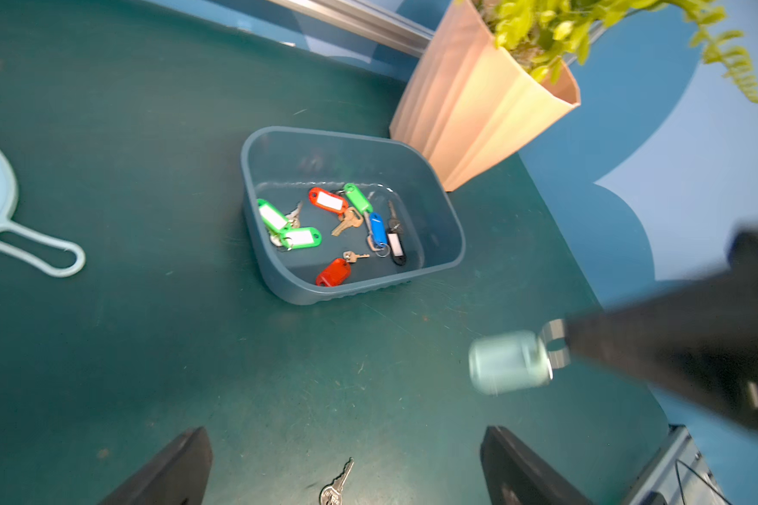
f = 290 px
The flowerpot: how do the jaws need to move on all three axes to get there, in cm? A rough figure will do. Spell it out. Right fifteen centimetres, up nine centimetres, forward thirty-two centimetres.
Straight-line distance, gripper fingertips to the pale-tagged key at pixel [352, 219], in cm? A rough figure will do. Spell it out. Twenty-seven centimetres.
